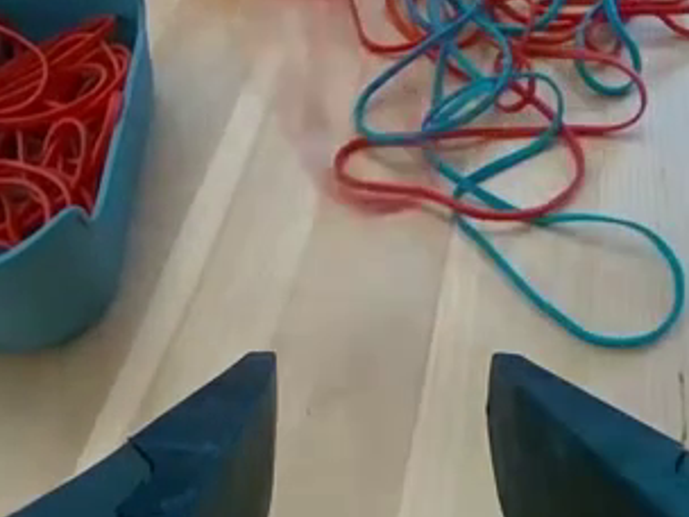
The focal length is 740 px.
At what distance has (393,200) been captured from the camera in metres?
0.263

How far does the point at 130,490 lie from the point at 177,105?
0.829 feet

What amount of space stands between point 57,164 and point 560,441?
215 millimetres

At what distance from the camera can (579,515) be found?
0.249 ft

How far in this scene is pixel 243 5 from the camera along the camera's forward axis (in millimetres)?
330

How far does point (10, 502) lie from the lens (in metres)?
0.208

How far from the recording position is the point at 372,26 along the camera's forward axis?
0.316 metres

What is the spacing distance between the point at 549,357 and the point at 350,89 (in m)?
0.134

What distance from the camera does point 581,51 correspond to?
0.297 m

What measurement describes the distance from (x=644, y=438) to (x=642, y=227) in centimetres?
18.9

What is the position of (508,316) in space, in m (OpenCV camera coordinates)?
(0.052, 0.018, 0.234)

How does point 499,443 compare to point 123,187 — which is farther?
point 123,187

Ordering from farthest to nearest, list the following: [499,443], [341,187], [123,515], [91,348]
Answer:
[341,187], [91,348], [499,443], [123,515]

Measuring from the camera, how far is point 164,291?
247 mm

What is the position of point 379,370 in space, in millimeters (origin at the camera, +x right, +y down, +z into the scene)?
(11, 34, 226)

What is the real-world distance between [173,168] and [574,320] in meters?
0.154

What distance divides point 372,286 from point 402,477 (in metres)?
0.064

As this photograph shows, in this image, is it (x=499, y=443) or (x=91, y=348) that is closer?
(x=499, y=443)

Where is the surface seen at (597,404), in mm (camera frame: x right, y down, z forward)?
(29, 17, 87)

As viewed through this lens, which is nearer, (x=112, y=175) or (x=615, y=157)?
(x=112, y=175)

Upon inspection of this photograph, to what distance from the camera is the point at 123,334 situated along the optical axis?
0.780 ft

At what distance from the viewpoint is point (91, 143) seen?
0.811ft

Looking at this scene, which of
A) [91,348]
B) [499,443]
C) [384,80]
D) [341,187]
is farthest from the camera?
[384,80]
